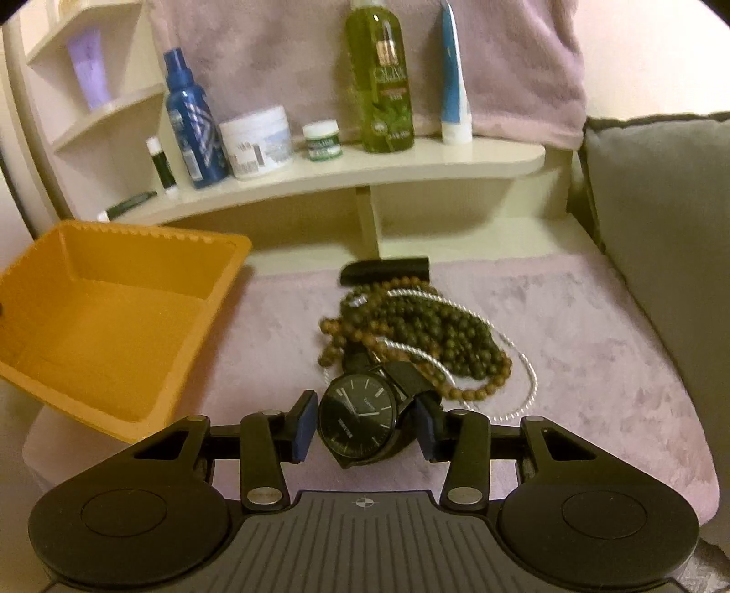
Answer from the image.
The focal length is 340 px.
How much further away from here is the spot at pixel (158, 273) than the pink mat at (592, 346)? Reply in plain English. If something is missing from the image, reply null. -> 10 centimetres more distance.
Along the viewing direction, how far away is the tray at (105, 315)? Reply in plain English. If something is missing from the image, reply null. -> 31 centimetres from the camera.
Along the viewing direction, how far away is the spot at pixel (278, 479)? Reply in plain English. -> It's 6 centimetres away.
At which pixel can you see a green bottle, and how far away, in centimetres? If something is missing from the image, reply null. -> (381, 77), 25 centimetres
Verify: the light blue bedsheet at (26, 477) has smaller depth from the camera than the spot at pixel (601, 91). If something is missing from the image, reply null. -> null
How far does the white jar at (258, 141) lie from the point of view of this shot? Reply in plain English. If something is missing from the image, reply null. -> The depth is 29 centimetres.
